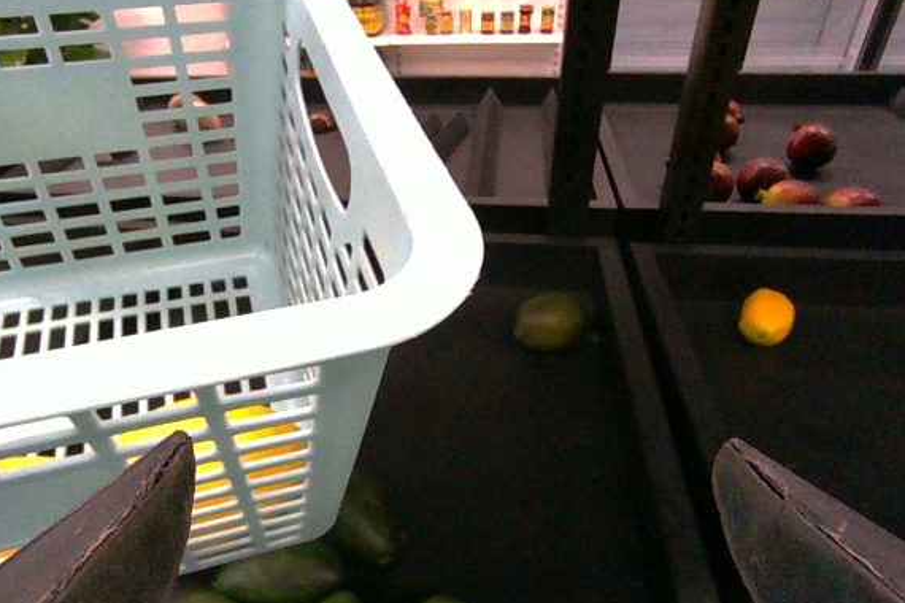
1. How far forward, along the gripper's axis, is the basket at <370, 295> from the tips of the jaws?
56 millimetres.
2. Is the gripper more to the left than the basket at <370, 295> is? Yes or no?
No.
